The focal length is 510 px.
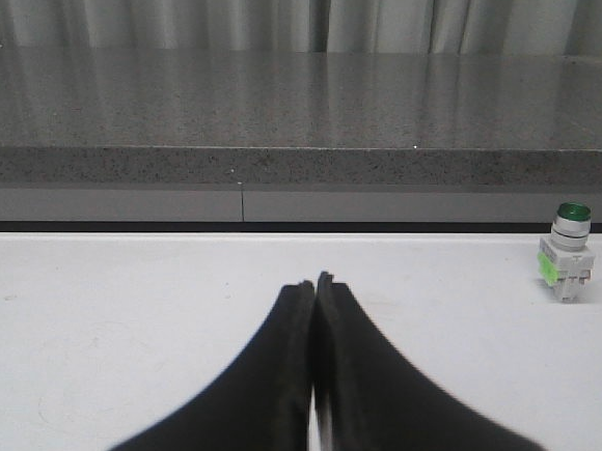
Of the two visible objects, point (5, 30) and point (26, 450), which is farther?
point (5, 30)

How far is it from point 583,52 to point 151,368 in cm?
113.3

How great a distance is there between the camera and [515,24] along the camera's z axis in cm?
107.2

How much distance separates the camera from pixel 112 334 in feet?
1.311

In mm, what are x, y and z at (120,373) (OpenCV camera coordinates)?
(-124, 102, 363)

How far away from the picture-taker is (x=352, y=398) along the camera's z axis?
74mm

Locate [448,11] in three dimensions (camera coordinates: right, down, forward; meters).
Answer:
(0.303, -0.438, 1.023)

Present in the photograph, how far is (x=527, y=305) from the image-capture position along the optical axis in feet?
1.410

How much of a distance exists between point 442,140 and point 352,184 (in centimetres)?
10.4

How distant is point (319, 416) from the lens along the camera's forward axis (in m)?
0.104

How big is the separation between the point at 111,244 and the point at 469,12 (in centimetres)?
87.2

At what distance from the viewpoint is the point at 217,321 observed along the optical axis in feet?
1.354

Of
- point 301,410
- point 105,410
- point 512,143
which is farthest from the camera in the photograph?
point 512,143

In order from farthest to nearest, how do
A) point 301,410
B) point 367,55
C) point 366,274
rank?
1. point 367,55
2. point 366,274
3. point 301,410

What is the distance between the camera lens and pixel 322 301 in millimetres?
114

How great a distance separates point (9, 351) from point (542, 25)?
111.7 centimetres

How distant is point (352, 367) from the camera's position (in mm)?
82

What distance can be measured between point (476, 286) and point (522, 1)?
0.855m

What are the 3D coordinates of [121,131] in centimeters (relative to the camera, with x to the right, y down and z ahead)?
(-19.0, -10.1, 54.3)

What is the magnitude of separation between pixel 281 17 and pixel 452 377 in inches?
35.05

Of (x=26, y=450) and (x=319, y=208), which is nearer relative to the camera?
(x=26, y=450)

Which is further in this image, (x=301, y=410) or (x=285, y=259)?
(x=285, y=259)

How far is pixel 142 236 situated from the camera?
536 millimetres
